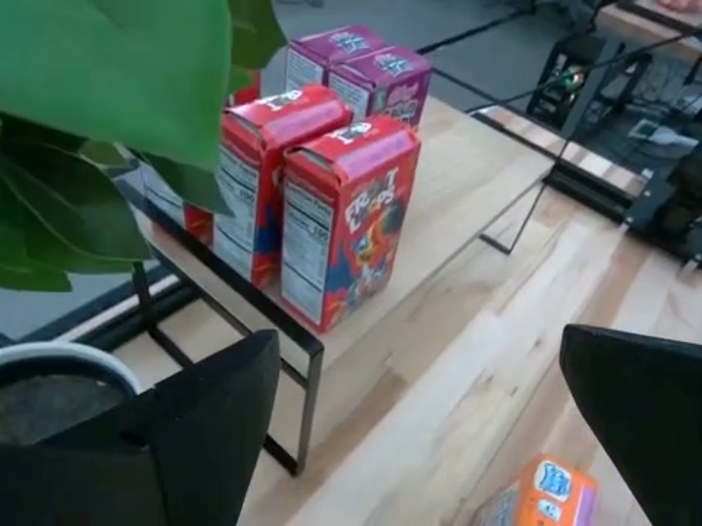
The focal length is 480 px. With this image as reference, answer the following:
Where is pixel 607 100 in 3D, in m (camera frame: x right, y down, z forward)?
(1.392, -0.884, 2.493)

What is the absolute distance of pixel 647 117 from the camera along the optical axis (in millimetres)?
2461

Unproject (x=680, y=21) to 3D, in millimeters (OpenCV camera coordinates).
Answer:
(1229, -903, 1697)

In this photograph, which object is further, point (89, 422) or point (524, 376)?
point (524, 376)

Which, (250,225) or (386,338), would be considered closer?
(250,225)

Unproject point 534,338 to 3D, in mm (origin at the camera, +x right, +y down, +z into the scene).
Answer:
(212, 87, 534)

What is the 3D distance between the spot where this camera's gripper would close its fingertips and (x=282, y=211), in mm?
197

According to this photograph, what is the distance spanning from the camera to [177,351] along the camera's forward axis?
0.46 meters

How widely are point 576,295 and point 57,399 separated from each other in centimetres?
55.9

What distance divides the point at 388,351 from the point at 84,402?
285 mm

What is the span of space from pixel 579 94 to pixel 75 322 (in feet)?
7.31

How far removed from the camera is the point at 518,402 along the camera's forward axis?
18.53 inches

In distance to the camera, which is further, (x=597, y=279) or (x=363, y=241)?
(x=597, y=279)

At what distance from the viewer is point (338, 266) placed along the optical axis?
0.28 m

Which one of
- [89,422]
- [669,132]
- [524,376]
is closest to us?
[89,422]

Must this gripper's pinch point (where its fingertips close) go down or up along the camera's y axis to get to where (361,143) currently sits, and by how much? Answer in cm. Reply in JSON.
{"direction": "up", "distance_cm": 8.3}

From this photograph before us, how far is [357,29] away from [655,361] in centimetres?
35.9

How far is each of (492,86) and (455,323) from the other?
258.4cm

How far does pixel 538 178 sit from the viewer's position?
503mm

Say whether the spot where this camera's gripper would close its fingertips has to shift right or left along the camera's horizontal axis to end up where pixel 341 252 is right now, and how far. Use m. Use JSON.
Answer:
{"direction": "left", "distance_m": 0.021}

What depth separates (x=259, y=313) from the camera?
31.5cm

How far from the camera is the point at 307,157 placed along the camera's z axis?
245 millimetres

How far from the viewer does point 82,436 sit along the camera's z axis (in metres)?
0.06

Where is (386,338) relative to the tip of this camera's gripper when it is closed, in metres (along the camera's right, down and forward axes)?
(0.023, 0.060, 0.396)

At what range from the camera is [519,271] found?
61.5 centimetres

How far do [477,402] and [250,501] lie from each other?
0.23 meters

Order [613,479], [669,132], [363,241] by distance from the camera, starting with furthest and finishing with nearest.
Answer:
1. [669,132]
2. [613,479]
3. [363,241]
